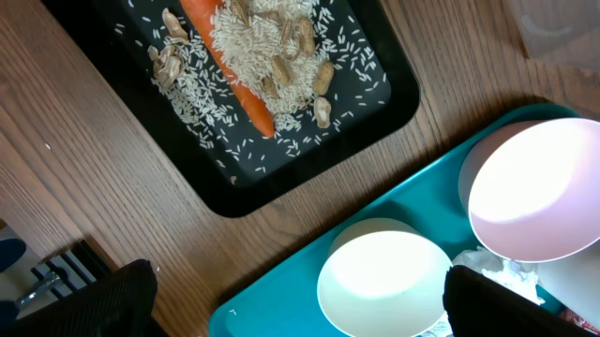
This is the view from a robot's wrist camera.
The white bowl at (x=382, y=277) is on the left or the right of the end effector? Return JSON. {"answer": "right"}
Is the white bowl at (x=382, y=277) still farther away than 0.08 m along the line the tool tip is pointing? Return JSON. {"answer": true}
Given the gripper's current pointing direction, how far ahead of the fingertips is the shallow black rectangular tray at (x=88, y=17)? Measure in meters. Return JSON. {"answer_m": 0.189}
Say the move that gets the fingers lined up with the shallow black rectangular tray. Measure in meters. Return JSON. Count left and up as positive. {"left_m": 0.164, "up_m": 0.075}
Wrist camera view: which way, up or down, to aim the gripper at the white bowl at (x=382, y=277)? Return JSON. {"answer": "down"}
